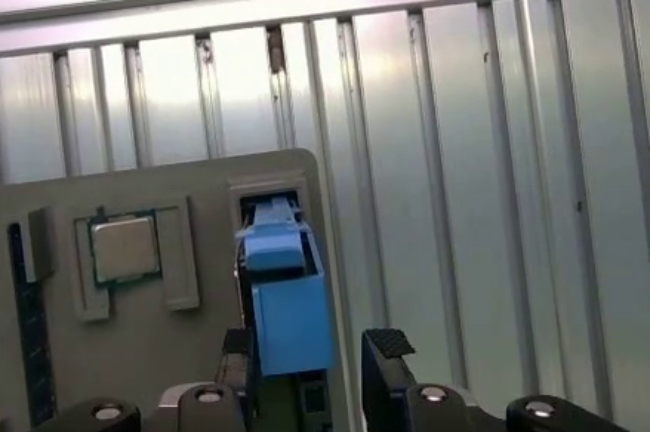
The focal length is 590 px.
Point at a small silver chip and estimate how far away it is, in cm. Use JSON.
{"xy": [123, 241], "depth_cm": 30.8}
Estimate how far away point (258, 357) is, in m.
0.166
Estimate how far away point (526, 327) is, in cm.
32.8
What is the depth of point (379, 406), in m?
0.127
